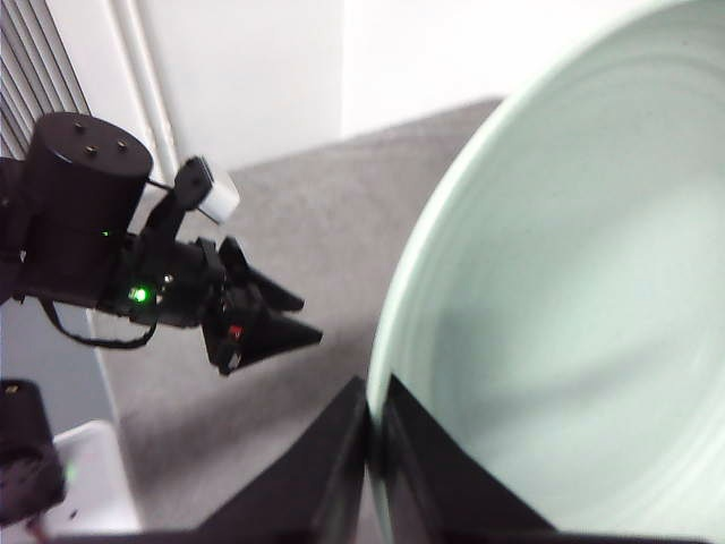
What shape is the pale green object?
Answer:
It is round with a curved, raised rim.
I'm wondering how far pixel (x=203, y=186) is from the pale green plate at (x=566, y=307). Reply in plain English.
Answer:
Straight line: 24.7 centimeters.
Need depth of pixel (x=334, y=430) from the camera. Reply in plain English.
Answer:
It's 9.3 centimeters away.
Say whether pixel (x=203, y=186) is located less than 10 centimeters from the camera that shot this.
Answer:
Nope.
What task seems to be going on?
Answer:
Robot handling a plate
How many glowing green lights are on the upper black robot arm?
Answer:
One
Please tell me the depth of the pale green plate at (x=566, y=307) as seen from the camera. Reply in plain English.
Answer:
15.1 centimeters from the camera.
